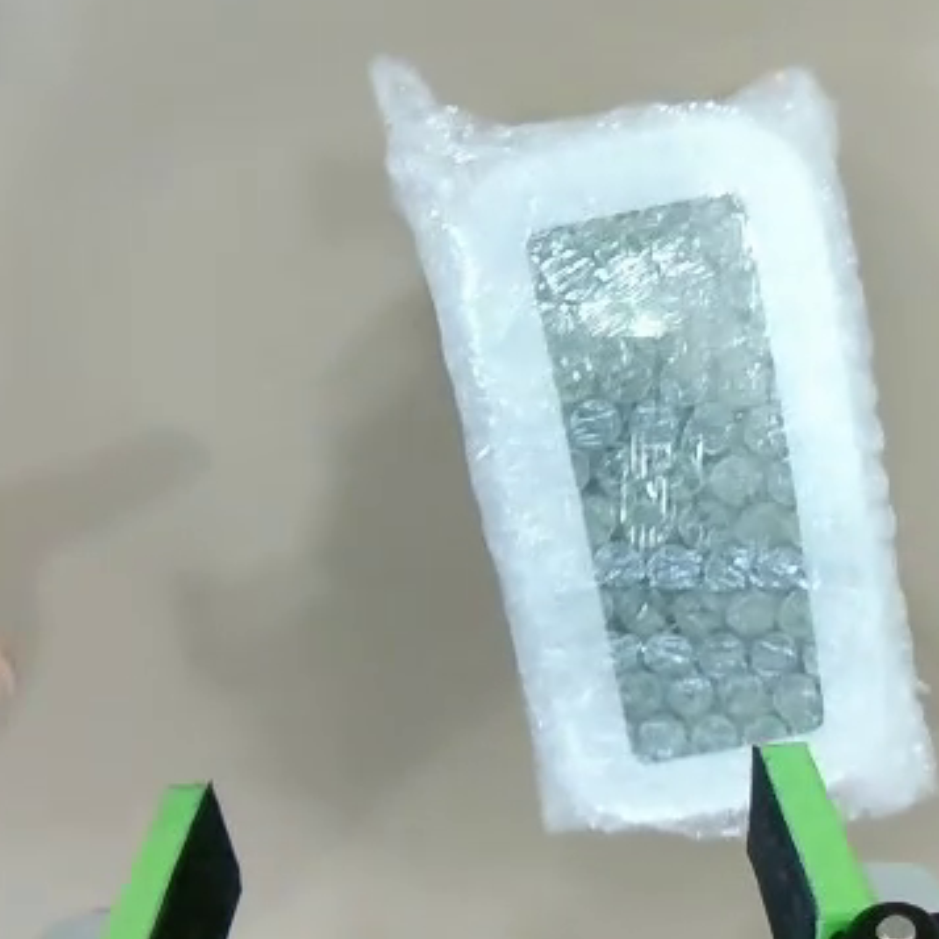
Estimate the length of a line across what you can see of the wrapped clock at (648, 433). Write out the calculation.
Real span ~ 8.0 cm
Edge pixels: (468, 464), (875, 396)
Span in the image = sqrt((875 - 468)**2 + (464 - 396)**2) = 413 px
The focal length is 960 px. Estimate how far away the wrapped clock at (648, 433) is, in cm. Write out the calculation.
Depth = focal length * real span / span in the image = 960 * 8.0 / 413 = 18.6 cm
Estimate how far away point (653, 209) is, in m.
0.164
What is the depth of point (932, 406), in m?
0.220
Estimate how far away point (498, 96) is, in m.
0.214
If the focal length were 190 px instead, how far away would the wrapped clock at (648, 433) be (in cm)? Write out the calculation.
Depth = focal length * real span / span in the image = 190 * 8.0 / 413 = 3.7 cm
